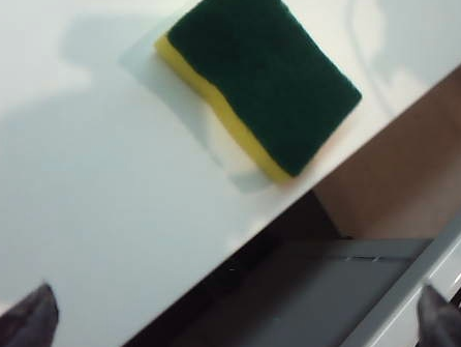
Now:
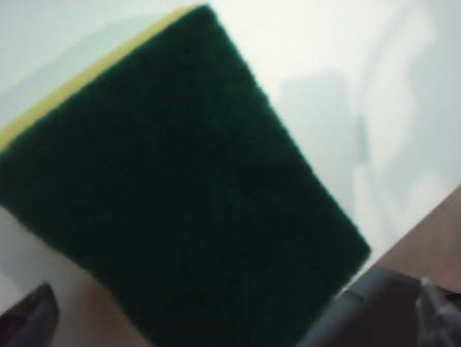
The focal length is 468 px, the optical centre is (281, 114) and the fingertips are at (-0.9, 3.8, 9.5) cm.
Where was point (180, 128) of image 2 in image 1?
[246, 19]
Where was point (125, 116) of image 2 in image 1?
[221, 13]
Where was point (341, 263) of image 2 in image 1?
[345, 101]
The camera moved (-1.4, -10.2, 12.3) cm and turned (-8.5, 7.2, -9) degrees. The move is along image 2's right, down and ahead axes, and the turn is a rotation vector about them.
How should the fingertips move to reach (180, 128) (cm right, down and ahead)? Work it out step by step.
Match in image 1: (246, 19)
Lens distortion: small
Without the rotation = (246, 19) rotated by (8.5, -7.2, 9) degrees = (205, -68)
Parallax in y = -68 - 128 = -196 px
Pixels from centre = -68 - 114 = -182 px
Depth = (focal length · move down - pixels from centre · move ahead) / parallax = (468 · (-10.2) - (-182) · 12.3) / (-196) = (-4773.6 - (-2238.6)) / (-196) = -2535 / (-196) = 12.9 cm
Right of the camera = (x - centre x) · depth / focal length = (180 - 281) · 12.9 / 468 = -2.8 cm
Down from the camera = (y - centre y) · depth / focal length = (128 - 114) · 12.9 / 468 = 0.4 cm
From the fingertips = (right, down, depth) - fingertips = (-2.8, 0.4, 12.9) - (-0.9, 3.8, 9.5) = (-1.9, -3.4, 3.4) cm
Between the fingers? no
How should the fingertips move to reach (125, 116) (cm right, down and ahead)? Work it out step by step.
Match in image 1: (221, 13)
Lens distortion: small
Without the rotation = (221, 13) rotated by (8.5, -7.2, 9) degrees = (179, -79)
Parallax in y = -79 - 116 = -195 px
Pixels from centre = -79 - 114 = -193 px
Depth = (focal length · move down - pixels from centre · move ahead) / parallax = (468 · (-10.2) - (-193) · 12.3) / (-195) = (-4773.6 - (-2373.9)) / (-195) = -2399.7 / (-195) = 12.3 cm
Right of the camera = (x - centre x) · depth / focal length = (125 - 281) · 12.3 / 468 = -4.1 cm
Down from the camera = (y - centre y) · depth / focal length = (116 - 114) · 12.3 / 468 = 0.1 cm
From the fingertips = (right, down, depth) - fingertips = (-4.1, 0.1, 12.3) - (-0.9, 3.8, 9.5) = (-3.2, -3.7, 2.8) cm
Between the fingers? no
